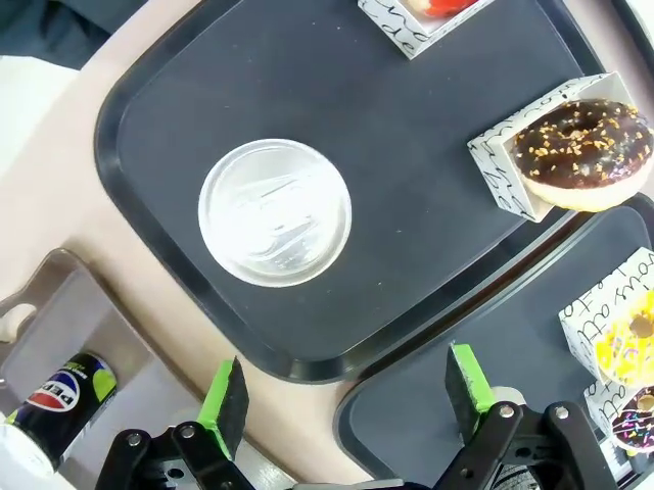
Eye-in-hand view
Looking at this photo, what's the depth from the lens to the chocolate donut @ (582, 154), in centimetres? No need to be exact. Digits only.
15
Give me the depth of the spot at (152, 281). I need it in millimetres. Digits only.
256
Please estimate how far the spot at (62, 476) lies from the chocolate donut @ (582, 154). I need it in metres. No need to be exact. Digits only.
0.58
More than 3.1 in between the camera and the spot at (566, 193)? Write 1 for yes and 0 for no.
1
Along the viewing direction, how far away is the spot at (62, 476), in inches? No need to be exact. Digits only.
12
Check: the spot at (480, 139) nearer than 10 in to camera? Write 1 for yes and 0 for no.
1
